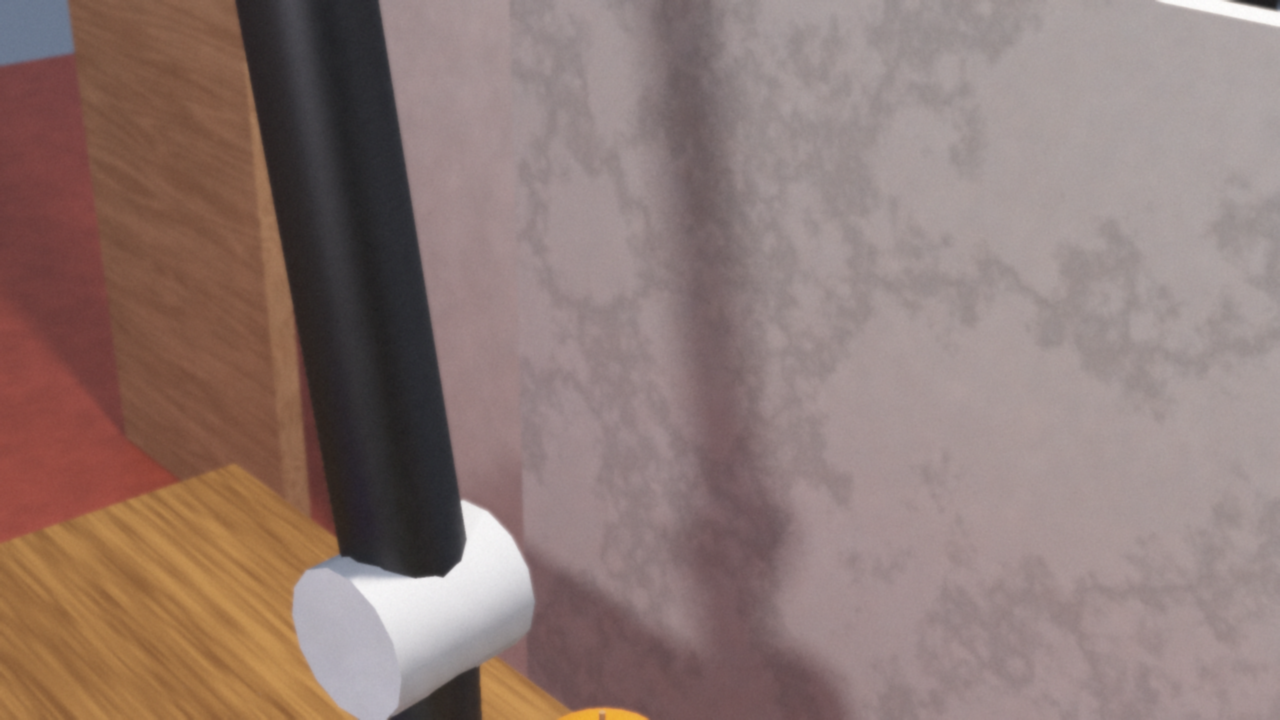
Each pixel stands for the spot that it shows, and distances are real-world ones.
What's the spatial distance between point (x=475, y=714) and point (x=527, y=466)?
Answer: approx. 62.0 cm
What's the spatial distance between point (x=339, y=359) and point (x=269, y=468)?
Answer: approx. 182.2 cm
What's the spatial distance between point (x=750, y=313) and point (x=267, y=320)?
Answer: approx. 131.5 cm
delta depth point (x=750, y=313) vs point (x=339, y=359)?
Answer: approx. 45.2 cm
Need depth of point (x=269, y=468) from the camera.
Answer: approx. 229.3 cm
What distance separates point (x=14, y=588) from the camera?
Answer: approx. 90.4 cm
